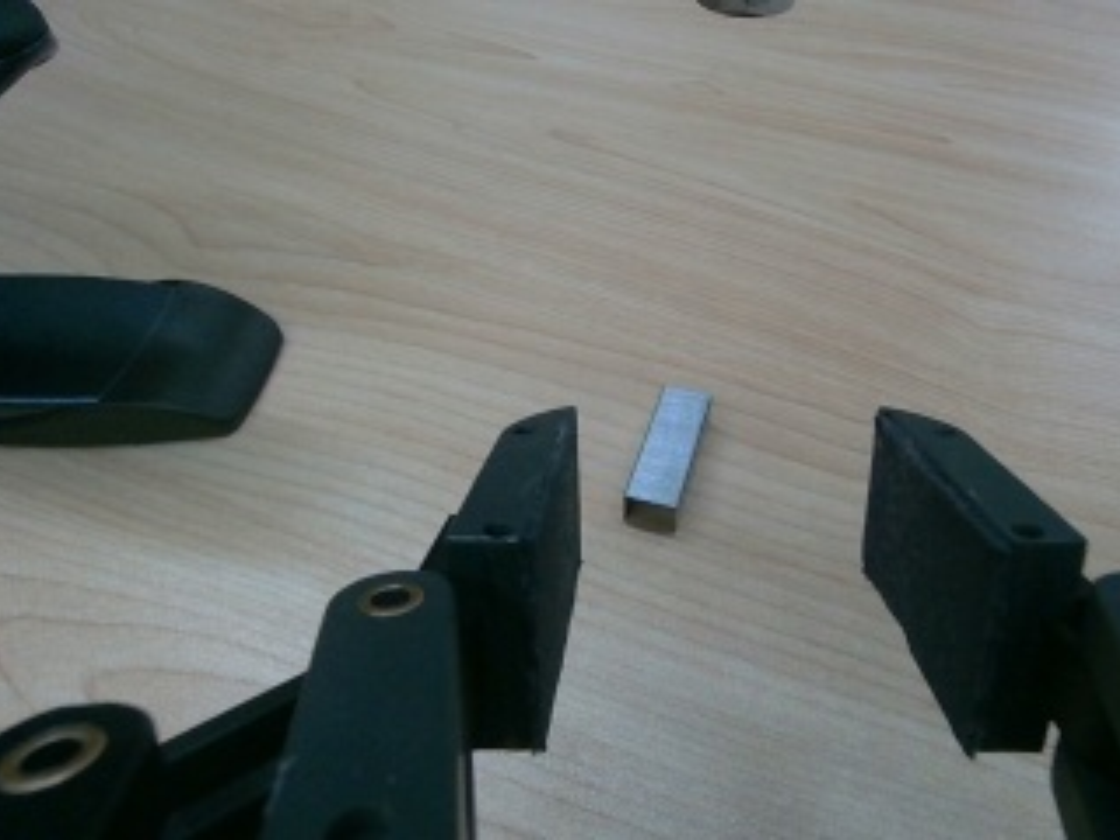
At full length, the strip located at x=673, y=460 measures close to 0.04 meters.
